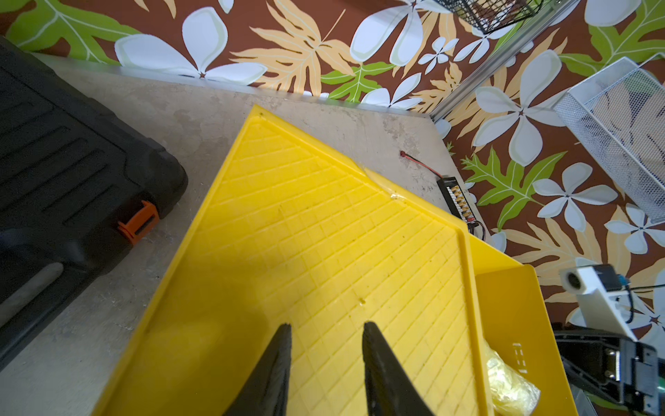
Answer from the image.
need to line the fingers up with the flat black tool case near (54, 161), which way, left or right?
left
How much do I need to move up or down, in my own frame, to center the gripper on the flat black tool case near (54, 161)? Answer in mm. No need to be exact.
up 27
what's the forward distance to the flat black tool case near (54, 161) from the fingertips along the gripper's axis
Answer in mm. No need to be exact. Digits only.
138
